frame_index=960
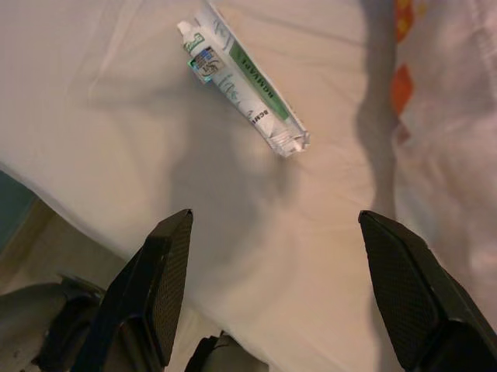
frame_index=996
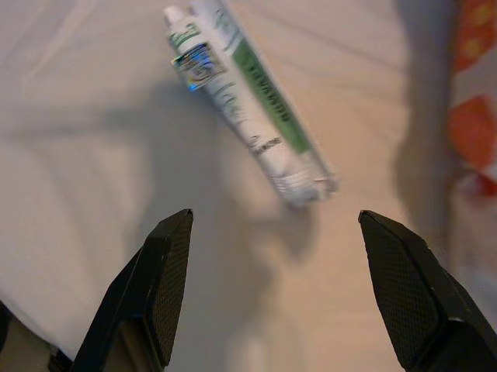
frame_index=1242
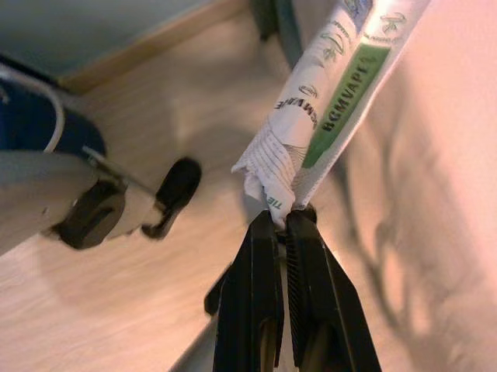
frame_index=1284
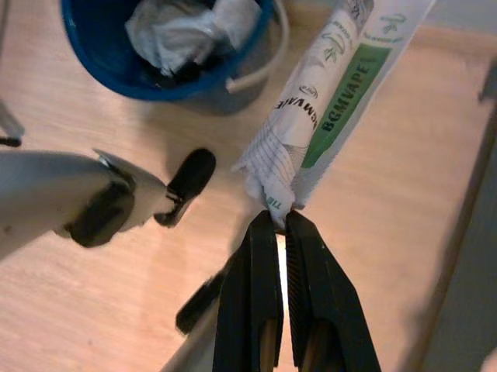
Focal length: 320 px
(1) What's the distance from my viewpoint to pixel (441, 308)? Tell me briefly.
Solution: Measured from the camera, pixel (441, 308) is 57.2cm away.
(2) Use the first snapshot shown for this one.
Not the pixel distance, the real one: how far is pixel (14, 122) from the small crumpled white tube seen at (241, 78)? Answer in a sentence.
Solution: Taking depth into account, pixel (14, 122) and the small crumpled white tube seen at (241, 78) are 17.9cm apart.
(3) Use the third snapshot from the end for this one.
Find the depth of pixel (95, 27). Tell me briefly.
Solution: The distance from the camera to pixel (95, 27) is 17.7cm.
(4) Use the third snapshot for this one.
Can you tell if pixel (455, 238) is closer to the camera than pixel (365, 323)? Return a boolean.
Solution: false
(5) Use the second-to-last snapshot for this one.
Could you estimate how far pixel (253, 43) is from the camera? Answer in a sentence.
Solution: From where the picture was taken, pixel (253, 43) is about 68.0cm away.
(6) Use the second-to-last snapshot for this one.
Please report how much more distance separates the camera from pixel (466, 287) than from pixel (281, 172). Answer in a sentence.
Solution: From the camera, pixel (466, 287) is more distant than pixel (281, 172) by 12.9cm.
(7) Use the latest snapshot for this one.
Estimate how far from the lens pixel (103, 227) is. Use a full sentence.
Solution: The distance between the camera and pixel (103, 227) comes out to 32.0cm.
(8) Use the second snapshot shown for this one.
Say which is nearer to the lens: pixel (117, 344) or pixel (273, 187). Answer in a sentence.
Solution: In the depth comparison of pixel (117, 344) and pixel (273, 187), the closer one is pixel (117, 344).
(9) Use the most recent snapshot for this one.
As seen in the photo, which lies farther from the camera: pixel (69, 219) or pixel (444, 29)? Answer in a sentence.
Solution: Comparing pixel (444, 29) and pixel (69, 219), the more distant object is pixel (444, 29).
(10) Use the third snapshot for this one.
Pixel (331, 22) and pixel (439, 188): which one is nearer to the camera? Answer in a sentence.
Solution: Measured from the camera, the closer of pixel (331, 22) and pixel (439, 188) is pixel (331, 22).
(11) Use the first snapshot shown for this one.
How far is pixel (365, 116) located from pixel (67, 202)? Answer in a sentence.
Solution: The vector from pixel (365, 116) to pixel (67, 202) has a length of 21.6cm.
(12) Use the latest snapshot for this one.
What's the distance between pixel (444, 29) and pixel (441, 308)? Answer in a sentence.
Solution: The vector from pixel (444, 29) to pixel (441, 308) has a length of 53.3cm.
